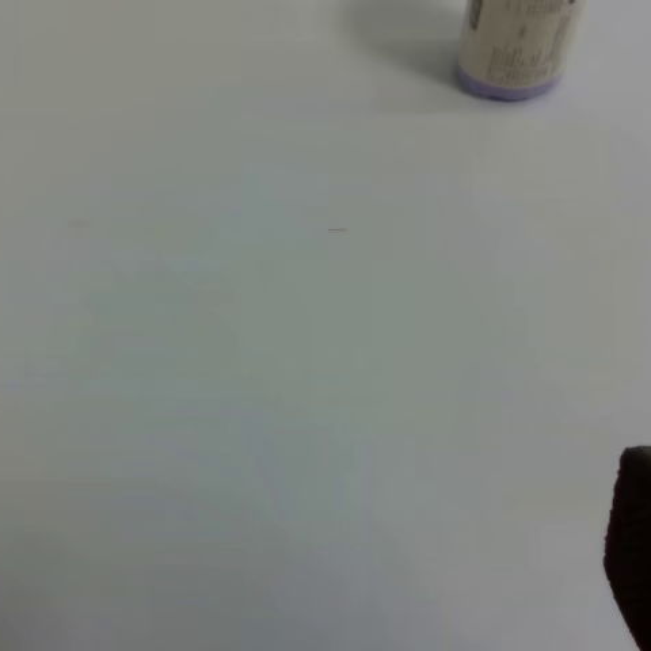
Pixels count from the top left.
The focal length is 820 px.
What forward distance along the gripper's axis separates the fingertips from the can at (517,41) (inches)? 14.8
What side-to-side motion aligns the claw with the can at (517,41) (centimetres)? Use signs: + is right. 14.8
